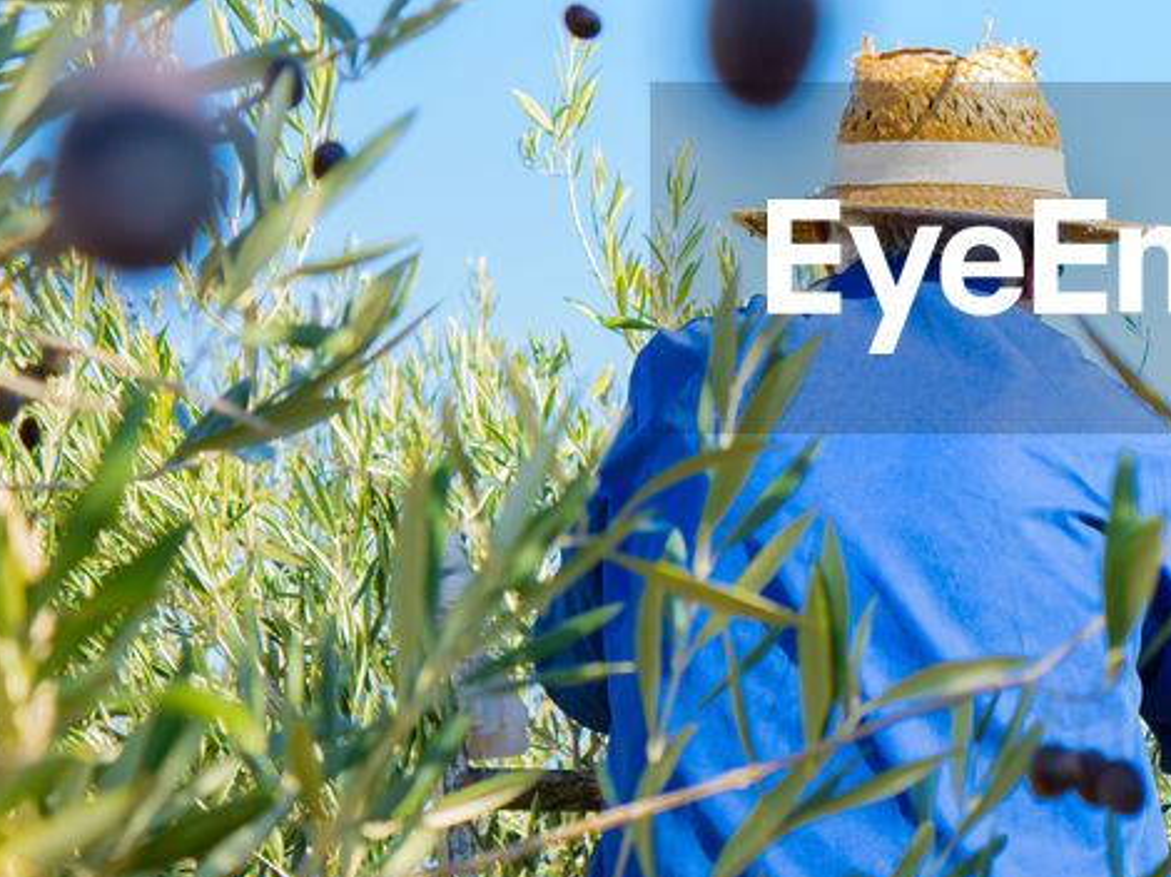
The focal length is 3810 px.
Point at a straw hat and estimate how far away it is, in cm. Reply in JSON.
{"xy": [948, 140], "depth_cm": 332.0}
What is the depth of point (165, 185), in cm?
182.6
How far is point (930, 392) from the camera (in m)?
3.199
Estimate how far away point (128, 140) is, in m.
1.835
